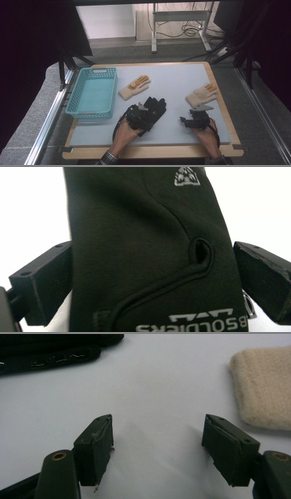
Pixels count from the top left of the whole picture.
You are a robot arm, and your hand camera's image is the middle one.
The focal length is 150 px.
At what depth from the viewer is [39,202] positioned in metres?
0.12

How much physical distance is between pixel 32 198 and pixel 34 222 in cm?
2.3

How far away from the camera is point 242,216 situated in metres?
0.13

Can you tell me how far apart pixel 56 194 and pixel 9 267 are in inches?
2.58

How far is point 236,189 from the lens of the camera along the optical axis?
0.14 m

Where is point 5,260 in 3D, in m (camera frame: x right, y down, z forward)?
(-0.099, 0.008, 0.104)

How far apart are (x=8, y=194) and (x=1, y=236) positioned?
37 millimetres

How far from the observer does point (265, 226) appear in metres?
0.13

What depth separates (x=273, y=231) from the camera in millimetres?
131

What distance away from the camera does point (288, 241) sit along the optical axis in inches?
5.09

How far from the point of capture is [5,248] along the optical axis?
10.7 centimetres

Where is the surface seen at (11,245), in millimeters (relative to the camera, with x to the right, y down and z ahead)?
(-98, -3, 108)

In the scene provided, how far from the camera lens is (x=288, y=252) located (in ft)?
0.41

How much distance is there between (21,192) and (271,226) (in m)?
0.22
